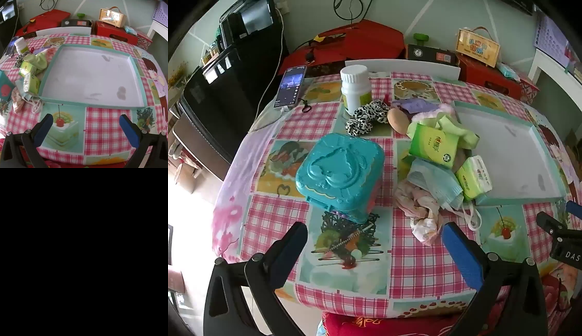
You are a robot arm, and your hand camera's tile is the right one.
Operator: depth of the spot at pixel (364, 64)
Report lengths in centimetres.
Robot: around 44 centimetres
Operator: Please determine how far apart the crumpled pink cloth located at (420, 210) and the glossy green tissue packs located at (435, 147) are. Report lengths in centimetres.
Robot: around 8 centimetres
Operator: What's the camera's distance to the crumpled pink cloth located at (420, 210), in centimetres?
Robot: around 19 centimetres
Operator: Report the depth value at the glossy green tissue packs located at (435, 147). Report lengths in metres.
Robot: around 0.20 metres
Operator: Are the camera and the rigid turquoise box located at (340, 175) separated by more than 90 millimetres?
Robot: yes
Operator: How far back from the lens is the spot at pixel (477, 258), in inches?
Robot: around 2 inches
